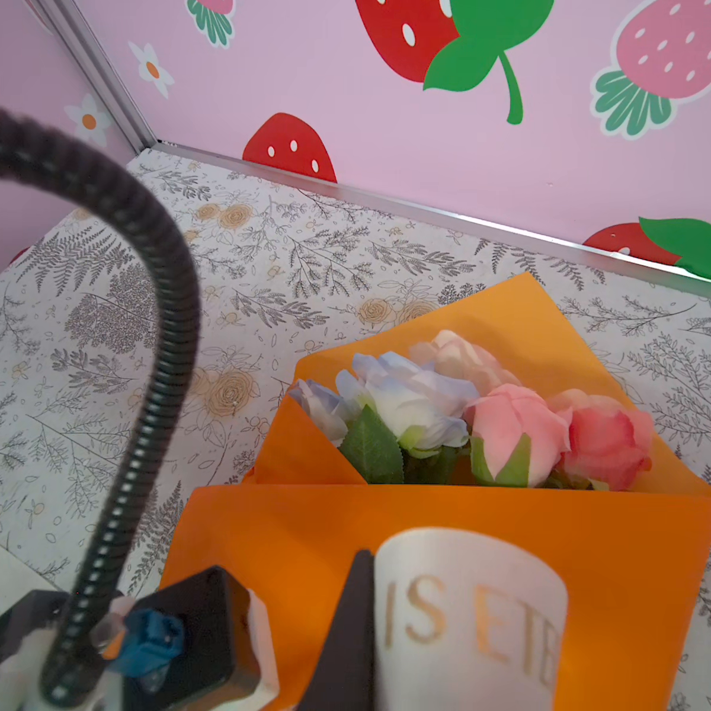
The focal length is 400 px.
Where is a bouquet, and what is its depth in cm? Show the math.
Location: (427, 418)
Opposite edges: (299, 403), (646, 414)
Apparent span = √((646 - 299)² + (414 - 403)²) = 347 px
Physical span ≈ 20.6 cm
Depth = focal length × physical span / apparent span = 400 × 20.6 / 347 = 23.7 cm
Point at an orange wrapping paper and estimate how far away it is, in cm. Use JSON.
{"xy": [625, 546], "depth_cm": 19.5}
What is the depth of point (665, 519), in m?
0.199
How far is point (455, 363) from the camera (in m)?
0.255
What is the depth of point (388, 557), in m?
0.076
